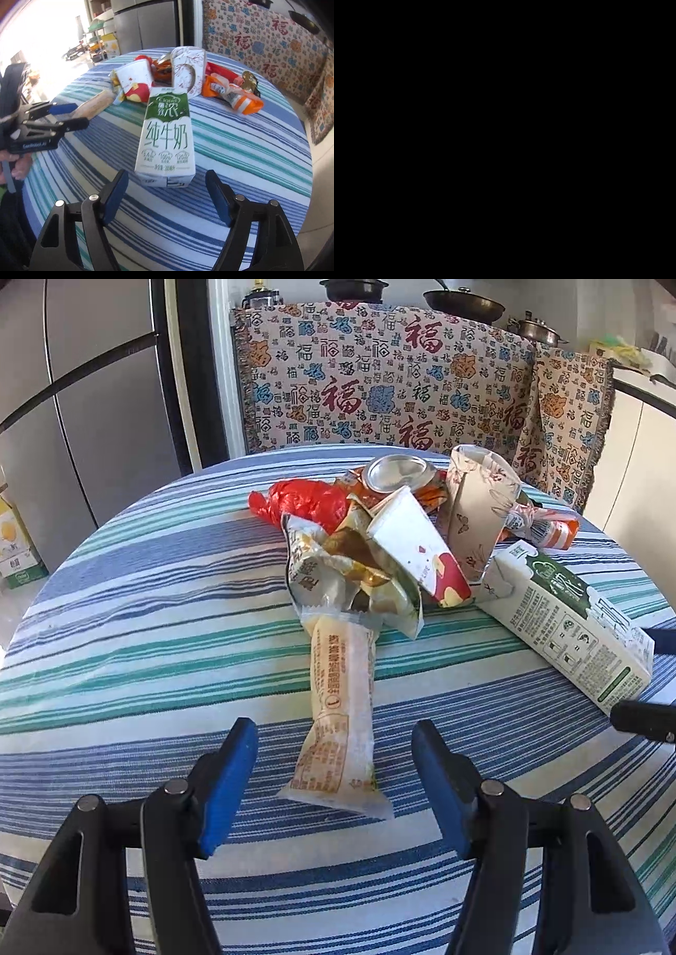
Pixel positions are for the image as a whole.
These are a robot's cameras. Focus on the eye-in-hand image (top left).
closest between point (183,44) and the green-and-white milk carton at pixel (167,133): green-and-white milk carton at pixel (167,133)
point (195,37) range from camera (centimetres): 72
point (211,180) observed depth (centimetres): 10
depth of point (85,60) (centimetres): 252
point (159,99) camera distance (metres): 0.15
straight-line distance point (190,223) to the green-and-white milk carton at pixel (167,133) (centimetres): 9
